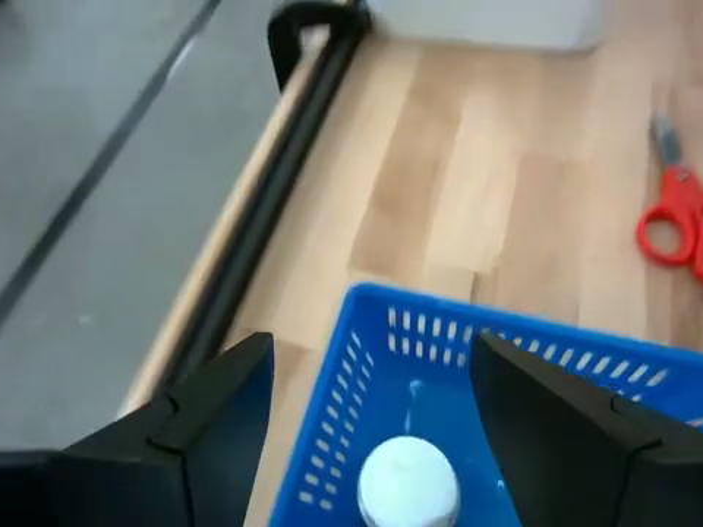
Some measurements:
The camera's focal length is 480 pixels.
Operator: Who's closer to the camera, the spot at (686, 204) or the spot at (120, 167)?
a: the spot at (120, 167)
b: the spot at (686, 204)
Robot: b
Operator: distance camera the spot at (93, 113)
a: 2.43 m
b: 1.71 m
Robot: b
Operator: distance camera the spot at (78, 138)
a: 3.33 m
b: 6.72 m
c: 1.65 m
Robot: c
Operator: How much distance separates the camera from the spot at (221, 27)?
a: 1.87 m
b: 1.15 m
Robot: a
